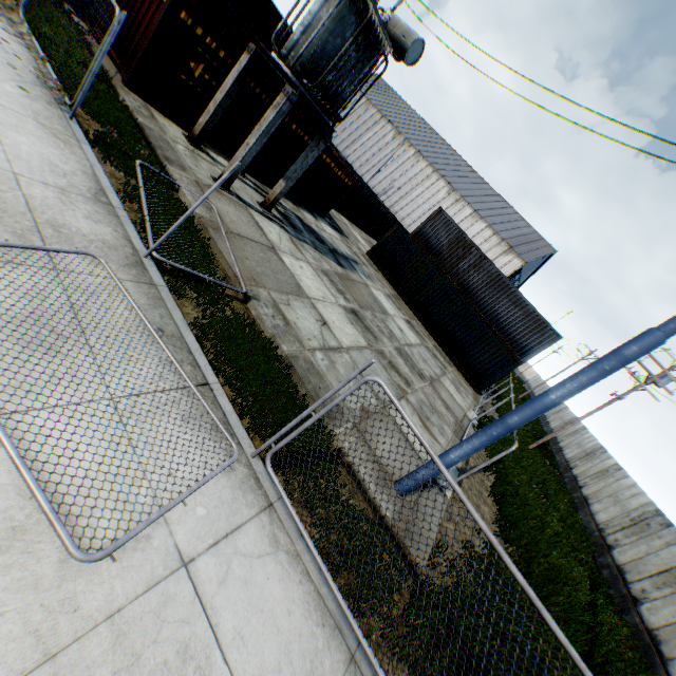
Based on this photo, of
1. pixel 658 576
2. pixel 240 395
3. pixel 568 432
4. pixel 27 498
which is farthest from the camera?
pixel 568 432

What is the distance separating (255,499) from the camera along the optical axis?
421cm

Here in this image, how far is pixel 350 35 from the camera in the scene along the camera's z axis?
31.7 ft

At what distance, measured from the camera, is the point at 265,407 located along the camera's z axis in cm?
563

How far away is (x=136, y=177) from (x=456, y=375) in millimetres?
18166

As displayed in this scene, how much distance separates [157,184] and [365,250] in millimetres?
19160

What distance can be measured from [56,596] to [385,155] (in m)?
58.8

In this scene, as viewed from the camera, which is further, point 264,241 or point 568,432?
point 568,432

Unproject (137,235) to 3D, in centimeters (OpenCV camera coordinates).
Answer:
(-350, -180, 591)

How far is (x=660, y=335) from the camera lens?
5000 millimetres

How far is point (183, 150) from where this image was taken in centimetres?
1031

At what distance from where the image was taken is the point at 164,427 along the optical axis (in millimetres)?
3930

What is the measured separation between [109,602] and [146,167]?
27.6 feet

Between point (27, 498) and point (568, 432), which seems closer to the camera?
point (27, 498)

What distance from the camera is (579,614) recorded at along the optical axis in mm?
9156

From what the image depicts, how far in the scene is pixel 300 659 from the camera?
11.1 ft

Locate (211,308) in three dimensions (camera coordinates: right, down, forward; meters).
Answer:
(-2.41, -0.55, 6.45)

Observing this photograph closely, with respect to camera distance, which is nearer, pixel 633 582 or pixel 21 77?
pixel 21 77

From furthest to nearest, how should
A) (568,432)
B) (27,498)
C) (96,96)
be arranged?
(568,432) > (96,96) > (27,498)

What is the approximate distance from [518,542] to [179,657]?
33.7ft

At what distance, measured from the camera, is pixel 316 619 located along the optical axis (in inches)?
149

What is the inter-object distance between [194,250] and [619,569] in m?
20.6

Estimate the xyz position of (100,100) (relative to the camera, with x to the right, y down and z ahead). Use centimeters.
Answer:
(-582, -582, 829)
